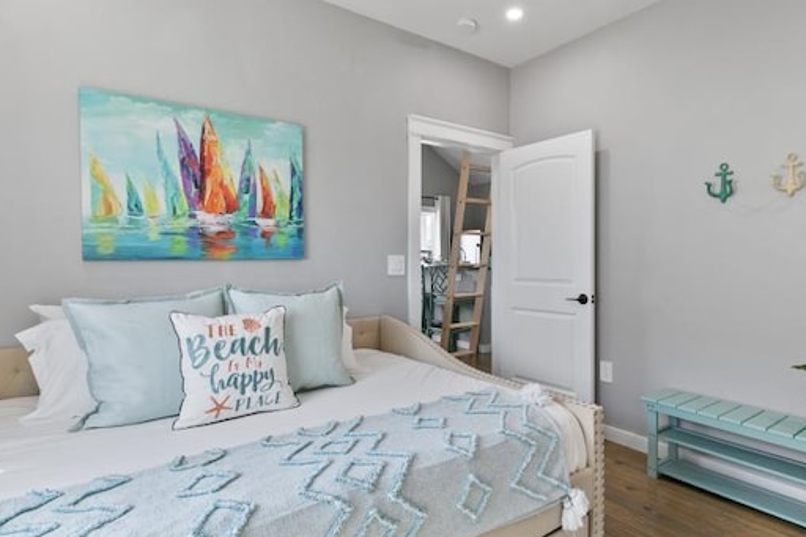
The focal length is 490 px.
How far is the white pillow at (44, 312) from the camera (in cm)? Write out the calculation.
Opposite edges: (30, 311), (63, 311)
Real size ≈ 12.8 cm
Size in pixels = 63 - 30 = 33 px
Depth = focal length · real size / size in pixels = 490 · 12.8 / 33 = 190.1 cm
